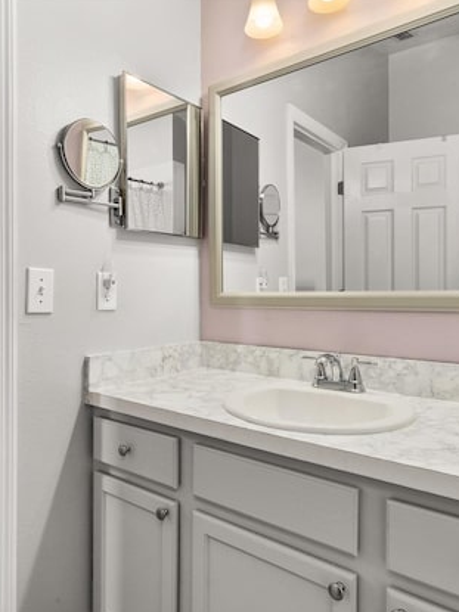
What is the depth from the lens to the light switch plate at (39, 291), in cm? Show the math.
Edge pixels: (40, 267), (39, 314)
True span across the line of sight ≈ 12.1 cm
Span in pixels = √((40 - 39)² + (314 - 267)²) = 47 px
Focal length ≈ 480 px
Depth = focal length × true span / span in pixels = 480 × 12.1 / 47 = 123.6 cm
